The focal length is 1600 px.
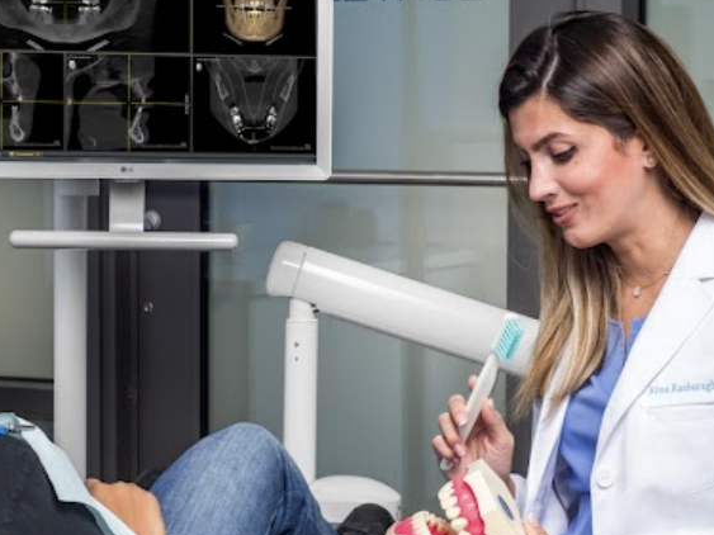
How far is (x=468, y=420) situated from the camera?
5.59 ft

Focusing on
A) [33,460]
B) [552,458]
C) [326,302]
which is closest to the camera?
[33,460]

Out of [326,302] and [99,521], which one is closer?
[99,521]

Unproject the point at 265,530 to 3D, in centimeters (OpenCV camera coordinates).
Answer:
(-10, 29, 177)

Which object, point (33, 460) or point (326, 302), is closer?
point (33, 460)

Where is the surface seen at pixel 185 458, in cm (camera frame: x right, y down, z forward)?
(-20, 22, 183)

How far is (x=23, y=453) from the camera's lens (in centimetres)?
129

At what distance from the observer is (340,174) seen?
2728 millimetres

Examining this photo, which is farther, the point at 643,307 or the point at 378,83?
the point at 378,83

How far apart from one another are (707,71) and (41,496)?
1.58 m

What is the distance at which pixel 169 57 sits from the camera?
2480 mm

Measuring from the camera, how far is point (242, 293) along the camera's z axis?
2.83 meters

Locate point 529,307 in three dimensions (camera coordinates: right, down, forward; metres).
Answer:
(0.29, 0.07, 2.65)

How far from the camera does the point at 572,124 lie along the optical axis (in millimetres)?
1626

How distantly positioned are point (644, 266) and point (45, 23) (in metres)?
1.16

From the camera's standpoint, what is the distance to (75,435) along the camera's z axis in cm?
255

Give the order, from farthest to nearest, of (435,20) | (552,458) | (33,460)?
1. (435,20)
2. (552,458)
3. (33,460)

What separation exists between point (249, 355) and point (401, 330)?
0.66 meters

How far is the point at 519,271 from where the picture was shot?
266cm

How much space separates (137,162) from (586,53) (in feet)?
3.37

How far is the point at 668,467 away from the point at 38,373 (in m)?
1.69

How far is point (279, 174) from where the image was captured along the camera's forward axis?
8.11ft

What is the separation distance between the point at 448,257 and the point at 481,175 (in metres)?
0.16
